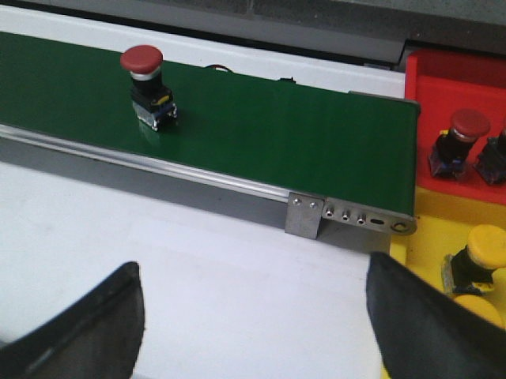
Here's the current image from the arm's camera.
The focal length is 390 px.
- Up or down, in the image from the gripper's camera, to point the fingers at the red button seen at (143, 58)?
= up
